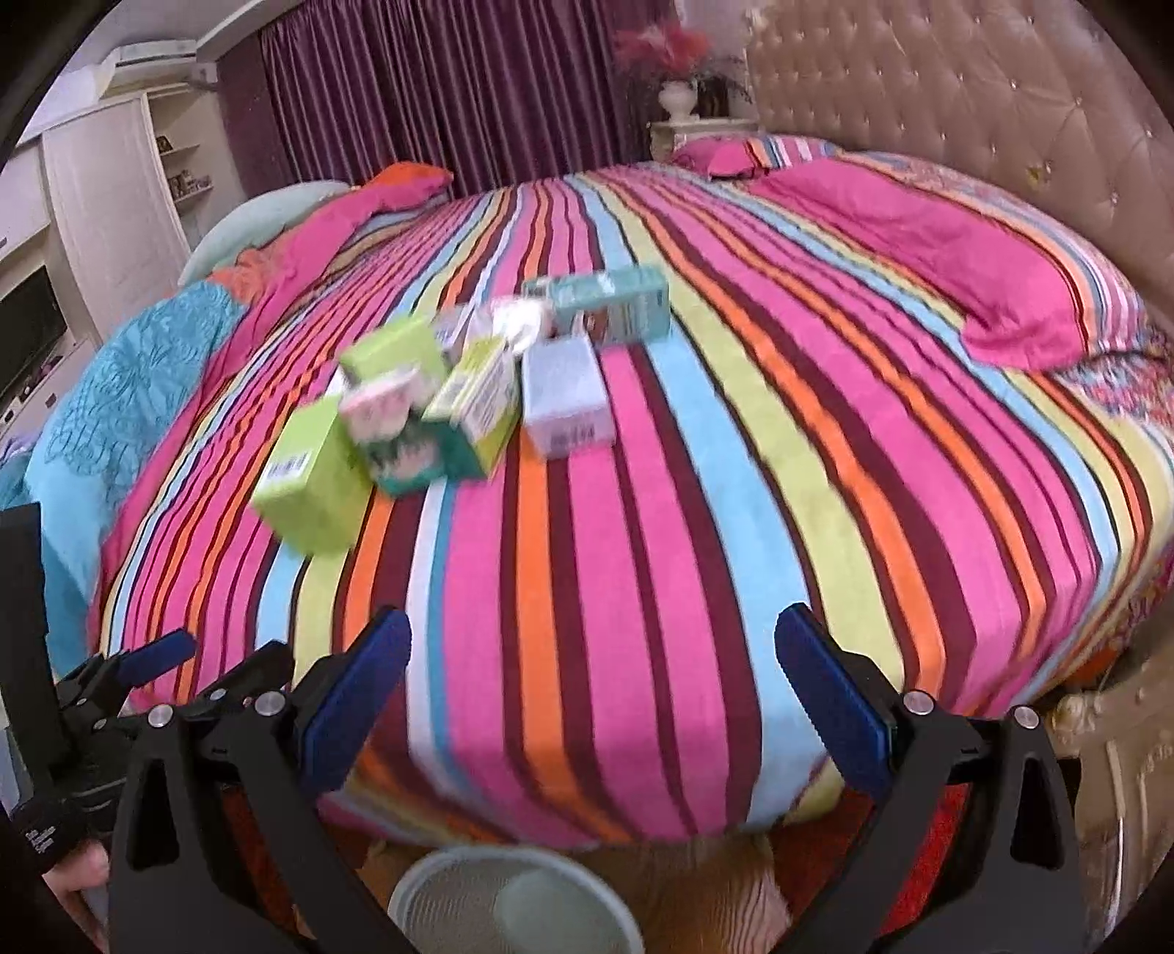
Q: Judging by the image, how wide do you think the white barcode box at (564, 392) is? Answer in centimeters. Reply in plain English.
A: The true width of the white barcode box at (564, 392) is 4.7 cm.
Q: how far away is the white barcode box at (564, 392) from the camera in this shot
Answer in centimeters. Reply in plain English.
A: The white barcode box at (564, 392) lies at roughly 25.1 cm from the camera.
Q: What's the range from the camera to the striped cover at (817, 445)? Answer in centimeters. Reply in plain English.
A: The striped cover at (817, 445) lies at roughly 23.3 cm from the camera.
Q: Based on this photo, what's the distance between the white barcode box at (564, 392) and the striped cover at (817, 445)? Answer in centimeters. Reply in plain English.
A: The estimated distance from the striped cover at (817, 445) to the white barcode box at (564, 392) is 14.7 cm.
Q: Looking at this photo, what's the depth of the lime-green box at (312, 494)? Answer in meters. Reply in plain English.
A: Along the camera's viewing axis, the lime-green box at (312, 494) is 0.203 m out.
